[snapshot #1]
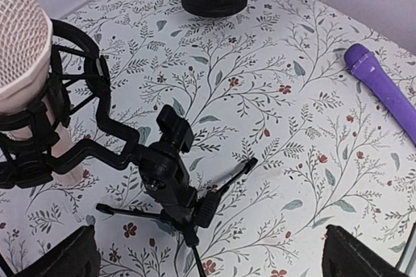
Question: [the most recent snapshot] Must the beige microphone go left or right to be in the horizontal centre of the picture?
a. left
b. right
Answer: b

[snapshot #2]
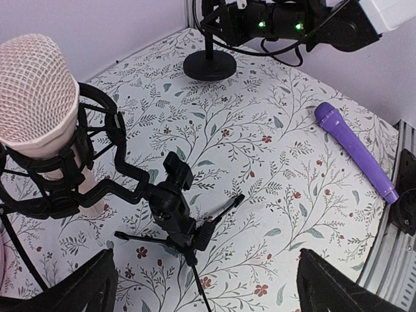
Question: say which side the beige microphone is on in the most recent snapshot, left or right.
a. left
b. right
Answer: a

